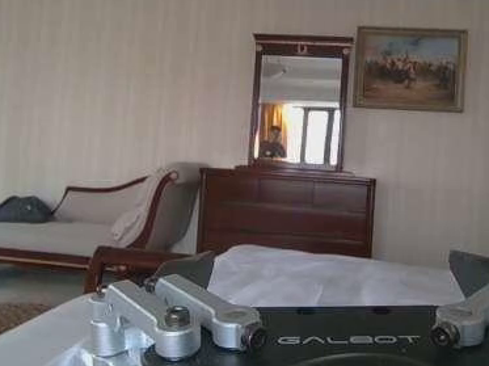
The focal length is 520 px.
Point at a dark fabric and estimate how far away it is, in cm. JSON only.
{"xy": [28, 209], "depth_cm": 352.7}
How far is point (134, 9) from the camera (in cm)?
382.6
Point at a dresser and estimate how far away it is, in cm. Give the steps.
Position in the image: (312, 211)
Edges: (199, 208), (372, 213)
Span in the image = √((372 - 199)² + (213 - 208)²) = 173 px
Physical span ≈ 109.3 cm
Distance = focal length · physical span / span in the image = 520 · 109.3 / 173 = 328.5 cm
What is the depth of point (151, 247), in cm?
311.7
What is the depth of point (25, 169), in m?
3.833
